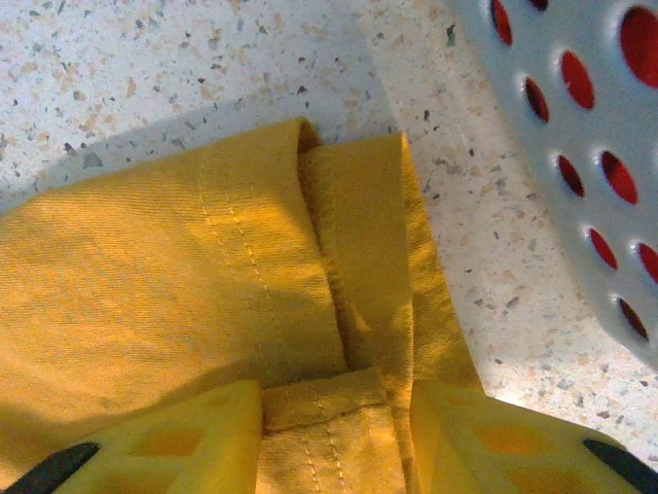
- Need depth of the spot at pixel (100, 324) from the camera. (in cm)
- 10.8 centimetres
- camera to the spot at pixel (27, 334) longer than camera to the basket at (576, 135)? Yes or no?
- yes
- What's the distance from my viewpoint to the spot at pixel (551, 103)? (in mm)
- 62 millimetres
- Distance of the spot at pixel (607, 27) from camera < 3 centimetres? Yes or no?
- no
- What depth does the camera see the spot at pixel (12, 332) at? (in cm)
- 10.9 centimetres
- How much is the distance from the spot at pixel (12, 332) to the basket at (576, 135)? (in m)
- 0.139 metres
